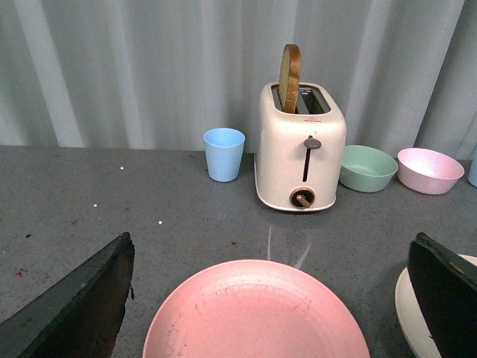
<question>Looking from the pink plate located at x=248, y=314 in the image, is the blue cup located at x=222, y=151 up or down?</question>
<answer>Up.</answer>
<question>In the camera's frame, what displacement brings the blue cup located at x=222, y=151 to where the bread slice located at x=291, y=63 is? Give left/right, up/down and forward/back.</question>
<answer>Right: 111 mm, then up: 129 mm, then back: 79 mm.</answer>
<question>Please say whether the blue cup located at x=222, y=151 is narrow enough for gripper fingers that open to 100 mm. Reply YES or NO.</question>
<answer>YES.</answer>
<question>From the camera's point of view, does the pink plate located at x=248, y=314 need to move closer or farther to get to the blue cup located at x=222, y=151?</question>
<answer>Farther.</answer>
